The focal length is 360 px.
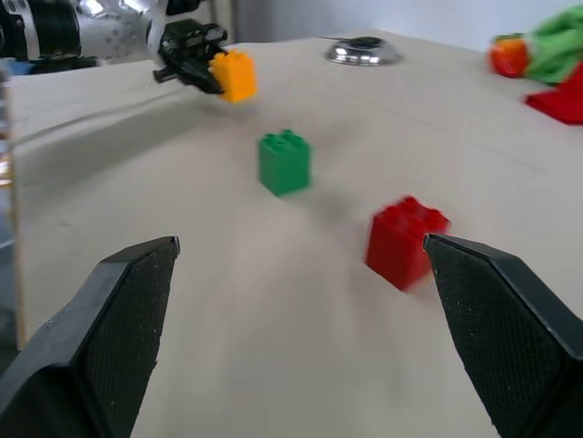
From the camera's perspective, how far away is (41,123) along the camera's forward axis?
43.8 centimetres

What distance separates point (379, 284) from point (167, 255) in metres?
0.154

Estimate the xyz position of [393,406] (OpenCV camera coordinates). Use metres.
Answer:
(0.047, 0.083, 0.157)

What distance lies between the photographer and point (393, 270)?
0.704 feet

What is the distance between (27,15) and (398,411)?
42.4 centimetres

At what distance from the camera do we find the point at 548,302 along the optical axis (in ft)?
0.212

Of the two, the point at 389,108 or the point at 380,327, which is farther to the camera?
the point at 389,108

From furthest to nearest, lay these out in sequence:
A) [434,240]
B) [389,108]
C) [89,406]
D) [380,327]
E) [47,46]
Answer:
[389,108]
[47,46]
[380,327]
[434,240]
[89,406]

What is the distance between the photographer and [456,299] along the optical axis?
0.087 metres

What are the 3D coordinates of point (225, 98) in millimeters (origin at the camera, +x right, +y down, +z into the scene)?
(-64, -125, 375)

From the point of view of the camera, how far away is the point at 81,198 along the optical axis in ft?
1.012

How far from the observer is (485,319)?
0.074 meters

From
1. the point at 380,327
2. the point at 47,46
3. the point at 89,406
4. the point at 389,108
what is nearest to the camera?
the point at 89,406

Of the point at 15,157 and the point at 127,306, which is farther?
the point at 15,157

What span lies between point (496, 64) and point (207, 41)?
469 millimetres

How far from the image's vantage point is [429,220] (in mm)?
207

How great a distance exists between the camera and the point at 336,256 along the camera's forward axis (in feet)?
0.783

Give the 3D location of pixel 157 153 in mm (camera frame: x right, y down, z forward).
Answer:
(-133, -65, 365)

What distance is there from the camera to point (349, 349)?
0.596ft

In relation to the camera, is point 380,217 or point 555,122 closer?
point 380,217

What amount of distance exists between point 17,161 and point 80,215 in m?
0.143

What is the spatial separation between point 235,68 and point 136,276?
0.323 meters

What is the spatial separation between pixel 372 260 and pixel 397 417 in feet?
0.313
